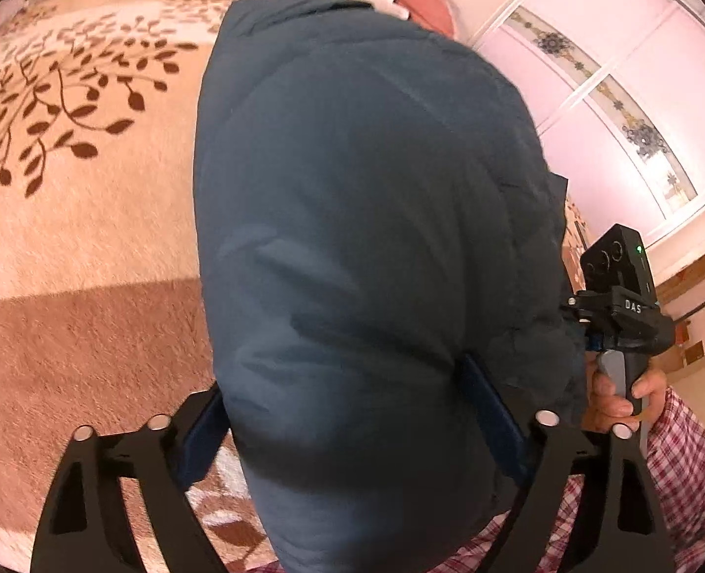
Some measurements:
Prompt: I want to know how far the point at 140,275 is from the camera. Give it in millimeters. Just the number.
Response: 153

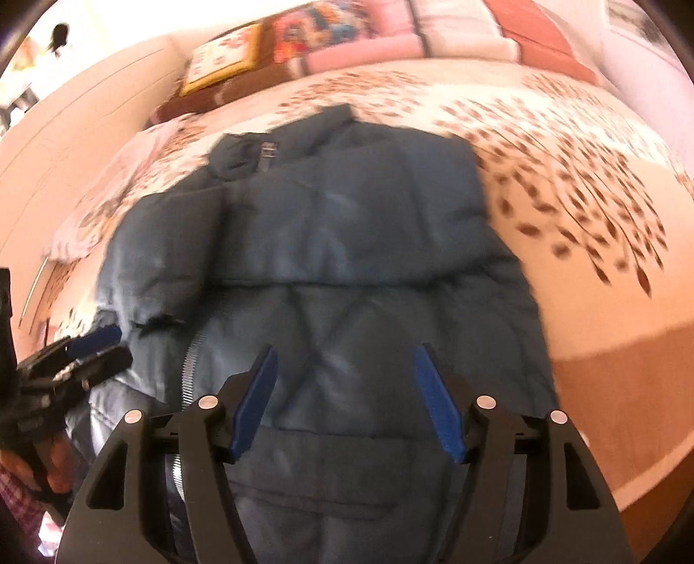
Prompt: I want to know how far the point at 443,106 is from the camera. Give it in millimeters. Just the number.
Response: 373

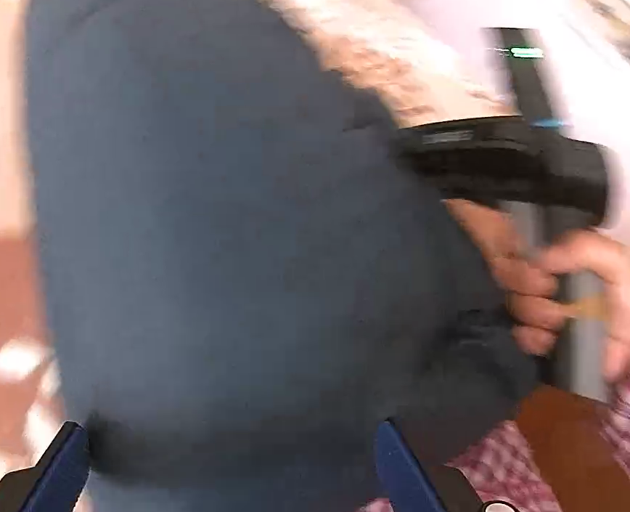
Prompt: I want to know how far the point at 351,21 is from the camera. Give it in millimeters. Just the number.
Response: 763

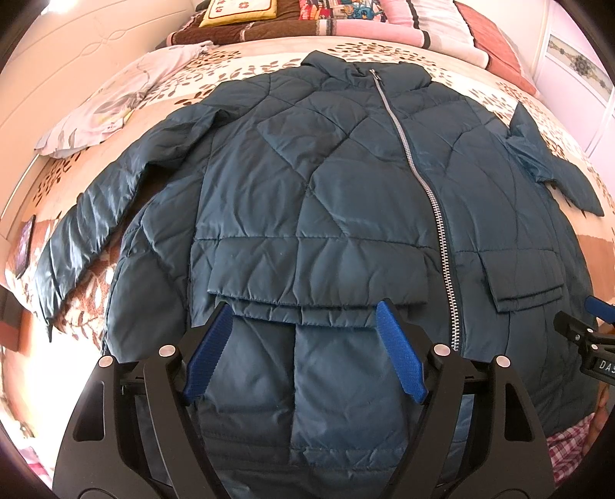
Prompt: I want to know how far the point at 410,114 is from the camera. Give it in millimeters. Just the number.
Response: 277

